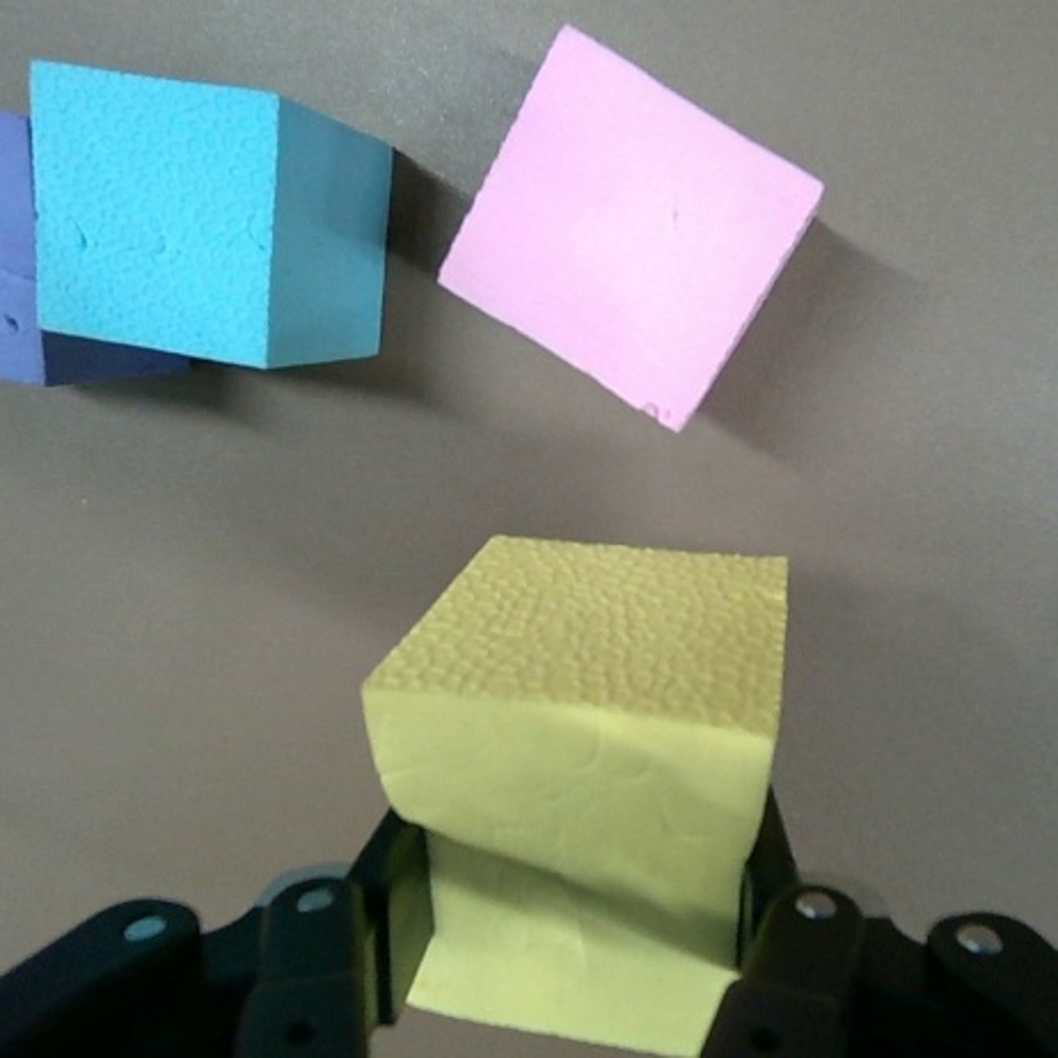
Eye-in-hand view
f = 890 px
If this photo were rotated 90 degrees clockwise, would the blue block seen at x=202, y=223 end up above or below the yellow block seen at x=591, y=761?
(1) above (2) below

1

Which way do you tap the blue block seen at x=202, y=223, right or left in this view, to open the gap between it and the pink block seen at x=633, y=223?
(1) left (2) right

1

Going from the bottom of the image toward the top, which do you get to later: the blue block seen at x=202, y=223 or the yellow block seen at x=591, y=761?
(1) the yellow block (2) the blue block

2

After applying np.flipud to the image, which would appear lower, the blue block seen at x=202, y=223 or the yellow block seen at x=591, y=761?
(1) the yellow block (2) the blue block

2

